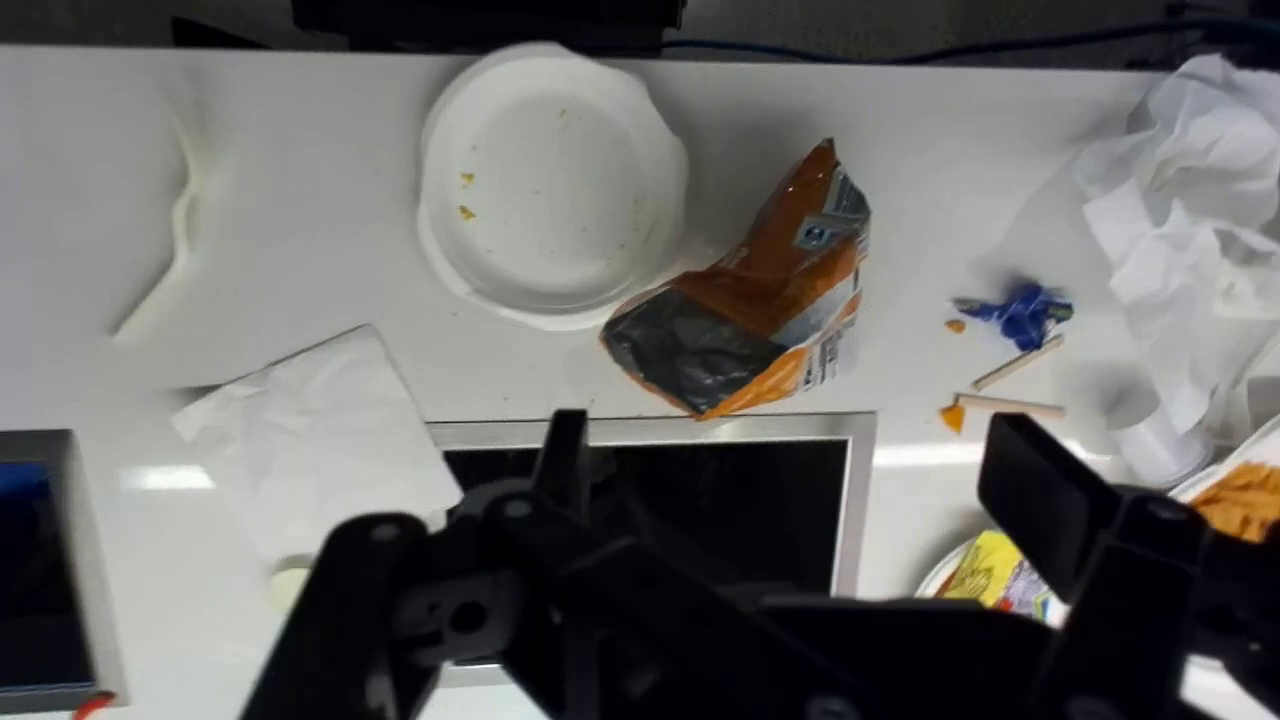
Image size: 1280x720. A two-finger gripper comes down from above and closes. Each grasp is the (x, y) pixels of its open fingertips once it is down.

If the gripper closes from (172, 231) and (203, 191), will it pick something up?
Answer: No

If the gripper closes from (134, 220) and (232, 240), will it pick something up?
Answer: Yes

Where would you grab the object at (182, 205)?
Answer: [[159, 202], [215, 221]]

